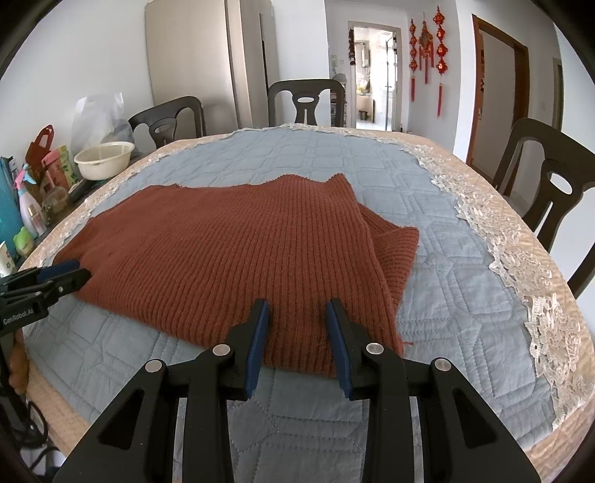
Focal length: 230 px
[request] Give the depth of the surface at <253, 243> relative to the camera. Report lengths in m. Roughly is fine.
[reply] From the lens, the surface at <253, 243> is about 0.15 metres away.
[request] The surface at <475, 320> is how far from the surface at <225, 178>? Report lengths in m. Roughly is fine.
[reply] The actual distance between the surface at <225, 178> and the surface at <475, 320> is close to 0.33 metres.
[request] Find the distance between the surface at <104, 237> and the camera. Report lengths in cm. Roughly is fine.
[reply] Looking through the camera, the surface at <104, 237> is about 19 centimetres away.
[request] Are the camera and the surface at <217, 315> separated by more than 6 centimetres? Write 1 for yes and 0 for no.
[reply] 1
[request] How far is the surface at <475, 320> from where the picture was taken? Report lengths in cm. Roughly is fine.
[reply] The depth of the surface at <475, 320> is 11 centimetres.
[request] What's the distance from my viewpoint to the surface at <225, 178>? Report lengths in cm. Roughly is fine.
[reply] Looking through the camera, the surface at <225, 178> is about 30 centimetres away.
